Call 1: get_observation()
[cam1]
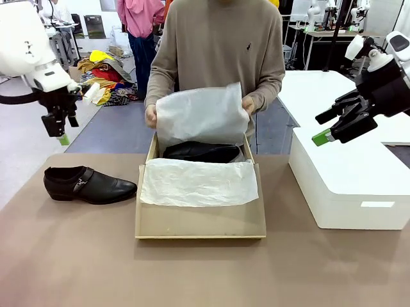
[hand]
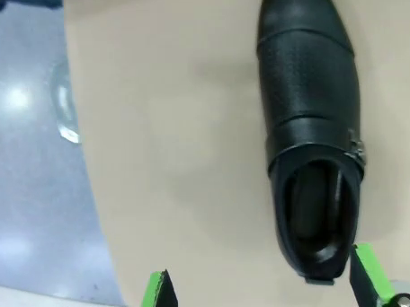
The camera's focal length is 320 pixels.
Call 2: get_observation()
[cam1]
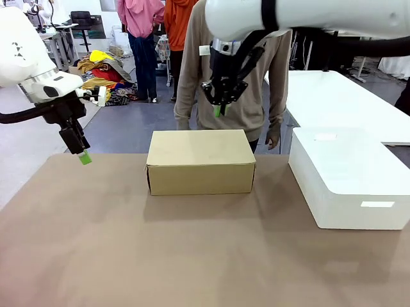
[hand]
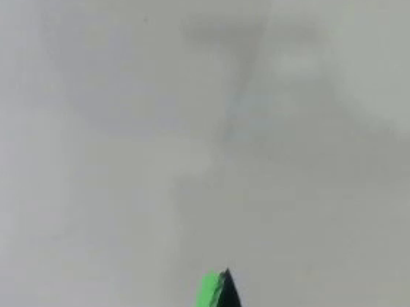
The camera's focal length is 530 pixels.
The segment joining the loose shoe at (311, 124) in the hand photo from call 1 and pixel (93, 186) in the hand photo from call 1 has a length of 254 mm.
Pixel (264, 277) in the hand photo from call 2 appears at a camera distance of 345 mm.
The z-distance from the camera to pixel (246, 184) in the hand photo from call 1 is 322 mm.
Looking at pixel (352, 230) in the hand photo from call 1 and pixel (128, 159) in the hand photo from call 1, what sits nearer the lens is pixel (352, 230) in the hand photo from call 1.
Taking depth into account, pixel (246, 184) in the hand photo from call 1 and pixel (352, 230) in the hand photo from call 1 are 117 mm apart.
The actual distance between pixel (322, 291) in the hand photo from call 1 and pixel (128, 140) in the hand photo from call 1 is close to 281 mm.
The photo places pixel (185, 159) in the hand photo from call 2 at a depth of 339 mm.
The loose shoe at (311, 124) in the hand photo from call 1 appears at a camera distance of 225 mm.
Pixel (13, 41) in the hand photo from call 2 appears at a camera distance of 347 mm.
